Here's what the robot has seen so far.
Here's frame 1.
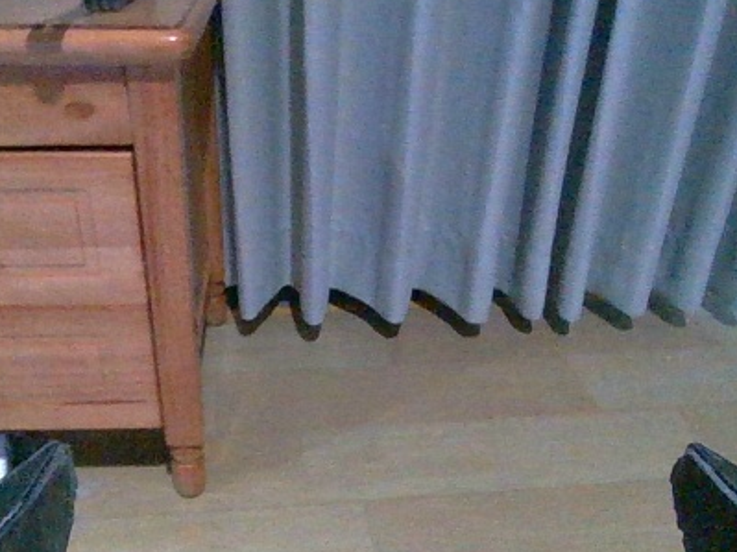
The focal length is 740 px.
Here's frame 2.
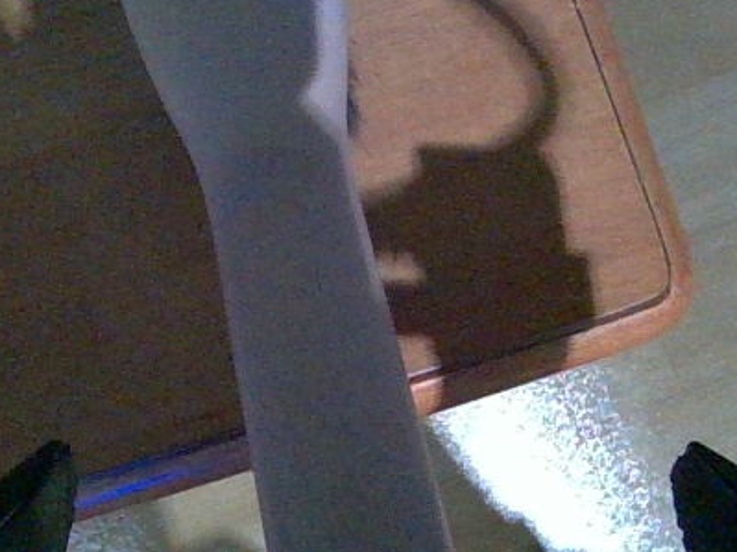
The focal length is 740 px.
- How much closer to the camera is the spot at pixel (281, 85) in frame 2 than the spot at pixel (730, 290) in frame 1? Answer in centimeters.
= 93.8
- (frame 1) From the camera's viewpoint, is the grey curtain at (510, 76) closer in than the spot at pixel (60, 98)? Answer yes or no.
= no
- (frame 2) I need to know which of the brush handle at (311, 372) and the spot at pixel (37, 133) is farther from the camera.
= spot at pixel (37, 133)
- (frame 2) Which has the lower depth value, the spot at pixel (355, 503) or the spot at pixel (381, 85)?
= spot at pixel (355, 503)
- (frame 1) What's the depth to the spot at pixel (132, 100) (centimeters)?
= 58.5
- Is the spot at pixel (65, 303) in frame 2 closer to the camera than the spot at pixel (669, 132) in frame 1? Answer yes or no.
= yes
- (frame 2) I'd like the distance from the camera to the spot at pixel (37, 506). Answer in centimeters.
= 8.4
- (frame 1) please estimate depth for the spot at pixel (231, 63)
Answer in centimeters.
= 85.1
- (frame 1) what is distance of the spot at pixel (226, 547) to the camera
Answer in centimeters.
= 79.0
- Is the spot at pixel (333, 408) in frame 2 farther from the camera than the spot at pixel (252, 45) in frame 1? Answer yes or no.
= no
